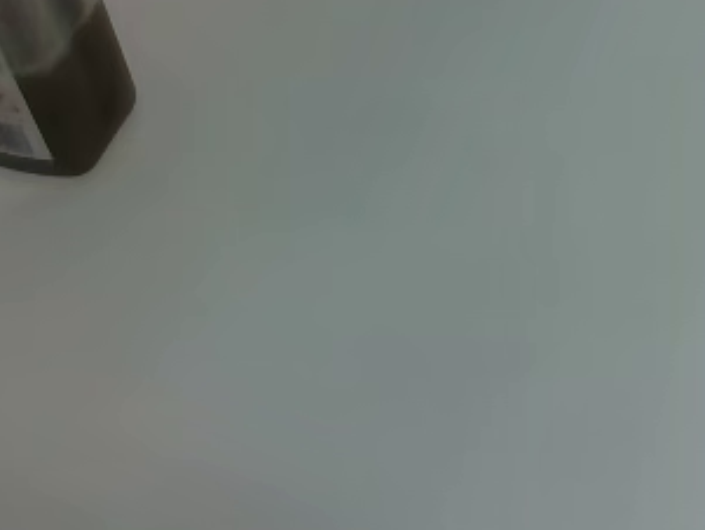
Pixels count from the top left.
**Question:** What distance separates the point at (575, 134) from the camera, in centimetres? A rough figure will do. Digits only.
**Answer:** 44

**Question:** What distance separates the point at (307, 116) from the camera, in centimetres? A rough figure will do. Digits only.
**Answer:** 45

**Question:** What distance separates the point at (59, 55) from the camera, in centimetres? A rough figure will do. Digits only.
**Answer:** 40

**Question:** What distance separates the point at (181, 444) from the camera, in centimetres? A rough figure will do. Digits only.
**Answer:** 38

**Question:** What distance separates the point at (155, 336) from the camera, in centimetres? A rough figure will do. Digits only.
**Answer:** 40

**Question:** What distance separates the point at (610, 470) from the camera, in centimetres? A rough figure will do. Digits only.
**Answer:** 37

